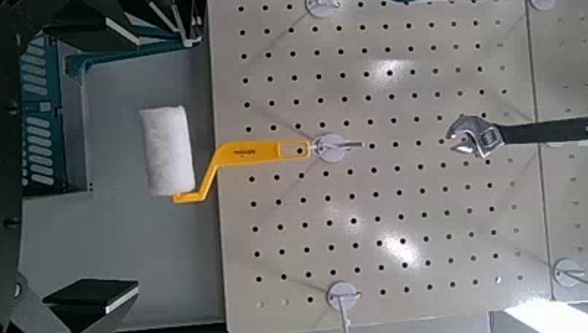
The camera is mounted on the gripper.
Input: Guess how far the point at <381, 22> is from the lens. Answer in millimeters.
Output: 384 mm
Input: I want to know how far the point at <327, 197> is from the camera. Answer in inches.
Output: 14.8 in
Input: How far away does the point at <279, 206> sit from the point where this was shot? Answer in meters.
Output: 0.370 m
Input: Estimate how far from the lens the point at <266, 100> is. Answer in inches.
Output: 14.7 in
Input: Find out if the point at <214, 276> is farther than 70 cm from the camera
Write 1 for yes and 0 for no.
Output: 0
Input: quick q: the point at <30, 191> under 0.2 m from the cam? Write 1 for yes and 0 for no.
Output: 0
